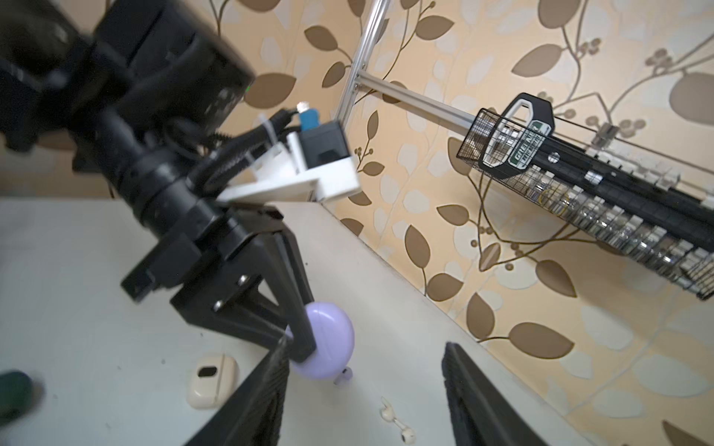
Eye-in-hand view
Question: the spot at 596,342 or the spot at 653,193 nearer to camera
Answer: That's the spot at 653,193.

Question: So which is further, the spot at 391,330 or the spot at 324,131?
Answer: The spot at 391,330.

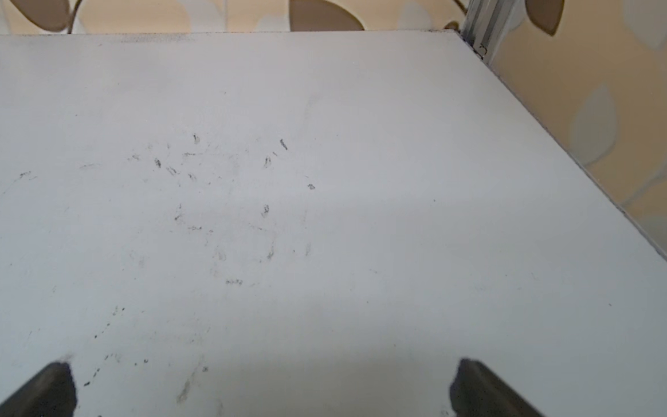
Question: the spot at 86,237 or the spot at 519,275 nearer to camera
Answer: That's the spot at 86,237.

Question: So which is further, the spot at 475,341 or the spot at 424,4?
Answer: The spot at 424,4.

